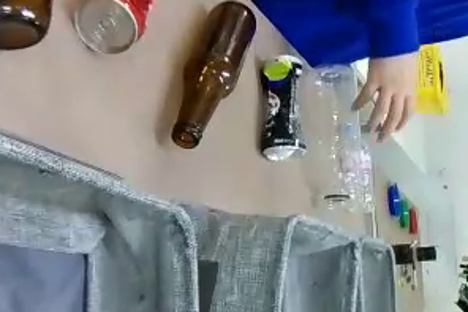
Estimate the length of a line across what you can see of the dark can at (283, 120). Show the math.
Real size ≈ 13.3 cm
Edge pixels: (283, 56), (283, 159)
Size in the image = 159 - 56 = 103 px
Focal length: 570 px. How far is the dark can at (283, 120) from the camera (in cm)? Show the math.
Distance = focal length * real size / size in the image = 570 * 13.3 / 103 = 73.6 cm
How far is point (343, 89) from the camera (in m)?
1.155
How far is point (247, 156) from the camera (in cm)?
68.2
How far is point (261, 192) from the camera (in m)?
0.715
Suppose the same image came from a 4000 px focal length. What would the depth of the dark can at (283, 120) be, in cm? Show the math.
Distance = focal length * real size / size in the image = 4000 * 13.3 / 103 = 516.5 cm
